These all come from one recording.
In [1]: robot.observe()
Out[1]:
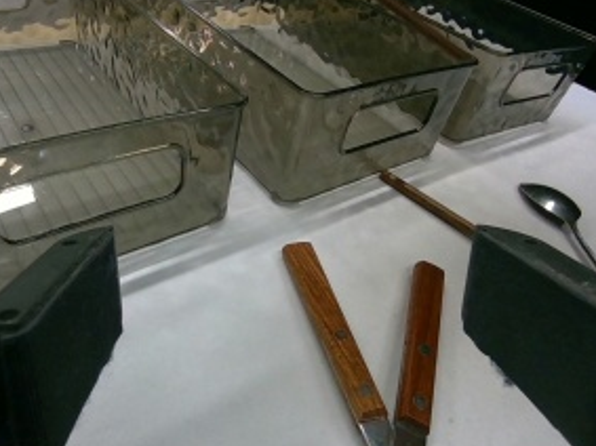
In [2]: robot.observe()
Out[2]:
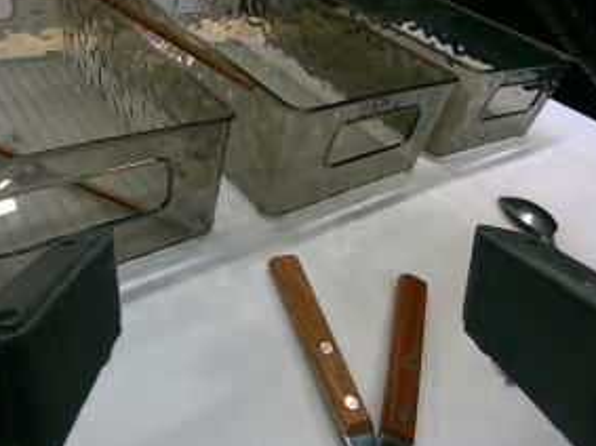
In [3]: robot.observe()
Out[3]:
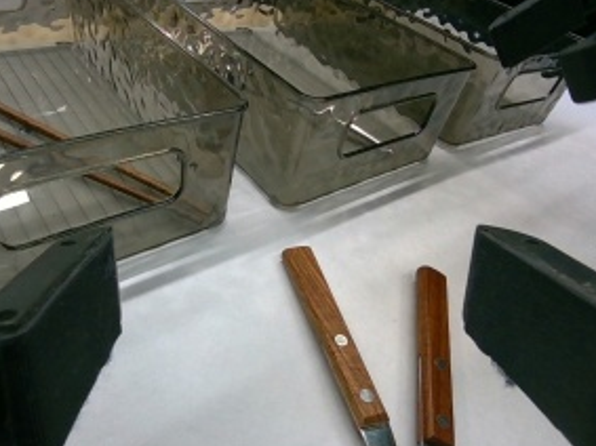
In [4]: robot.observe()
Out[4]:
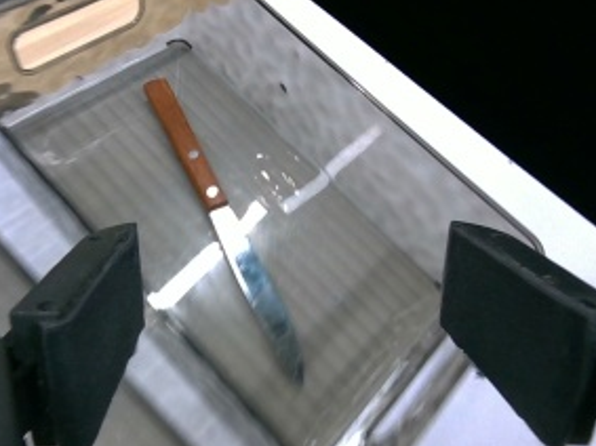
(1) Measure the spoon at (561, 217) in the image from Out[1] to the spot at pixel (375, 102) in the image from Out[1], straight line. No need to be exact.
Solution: 16 cm
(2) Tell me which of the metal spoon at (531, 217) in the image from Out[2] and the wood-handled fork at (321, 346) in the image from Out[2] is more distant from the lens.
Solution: The metal spoon
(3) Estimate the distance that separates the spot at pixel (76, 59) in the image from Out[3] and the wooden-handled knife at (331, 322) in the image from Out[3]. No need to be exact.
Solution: 31 cm
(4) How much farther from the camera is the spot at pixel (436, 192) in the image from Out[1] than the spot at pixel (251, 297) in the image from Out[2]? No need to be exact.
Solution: 9 cm
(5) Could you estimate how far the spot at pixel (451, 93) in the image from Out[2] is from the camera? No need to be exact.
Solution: 36 cm
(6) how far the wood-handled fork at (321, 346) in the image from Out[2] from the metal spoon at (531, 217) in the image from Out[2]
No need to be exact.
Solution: 22 cm
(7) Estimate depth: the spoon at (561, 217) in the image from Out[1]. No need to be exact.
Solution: 33 cm
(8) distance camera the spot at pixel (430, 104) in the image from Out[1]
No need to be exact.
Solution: 31 cm
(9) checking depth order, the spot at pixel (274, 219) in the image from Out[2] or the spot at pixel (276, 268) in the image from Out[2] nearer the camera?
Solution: The spot at pixel (276, 268) in the image from Out[2]
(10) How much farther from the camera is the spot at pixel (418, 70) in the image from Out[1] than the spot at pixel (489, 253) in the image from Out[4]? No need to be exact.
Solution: 26 cm
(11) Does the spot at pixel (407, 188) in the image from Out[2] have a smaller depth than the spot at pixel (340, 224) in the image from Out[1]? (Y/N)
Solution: N
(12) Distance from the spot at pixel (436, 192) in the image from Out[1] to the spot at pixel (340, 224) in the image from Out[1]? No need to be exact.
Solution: 9 cm
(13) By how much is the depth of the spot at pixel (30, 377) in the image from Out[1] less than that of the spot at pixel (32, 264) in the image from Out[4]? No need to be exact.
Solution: 17 cm
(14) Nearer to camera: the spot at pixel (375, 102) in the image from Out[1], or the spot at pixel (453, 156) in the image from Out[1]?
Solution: The spot at pixel (375, 102) in the image from Out[1]
